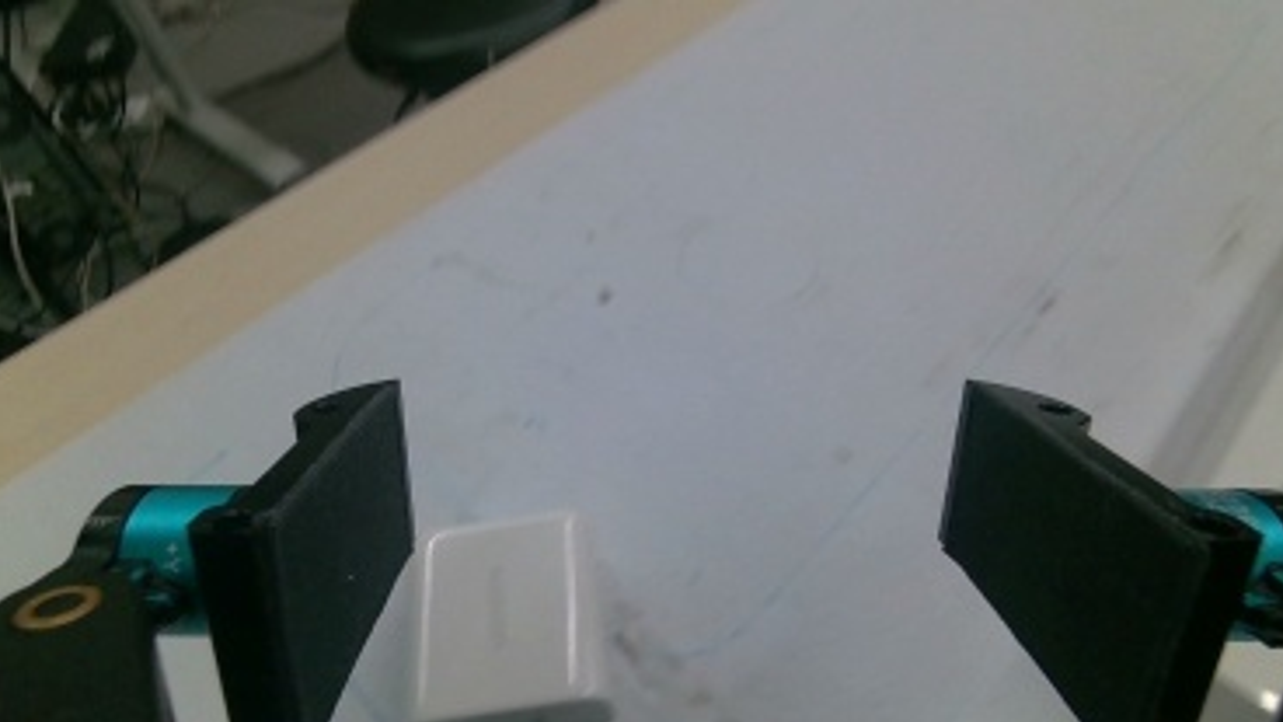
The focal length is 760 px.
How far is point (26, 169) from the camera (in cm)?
116.9
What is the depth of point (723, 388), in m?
0.244
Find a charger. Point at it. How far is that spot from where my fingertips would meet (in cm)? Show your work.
Where the fingertips would meet: pixel (675, 469), depth ≈ 11.4 cm
Charger: pixel (510, 636), depth ≈ 17.1 cm
Ahead = object depth - fingertip depth = 17.1 - 11.4 = 5.7 cm
Right of the fingertips ≈ -3.2 cm
Down from the fingertips ≈ 4.2 cm
Distance = sqrt(ahead^2 + right^2 + down^2) = sqrt(5.7^2 + (-3.2)^2 + 4.2^2) = 7.8 cm
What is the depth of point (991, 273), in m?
0.263
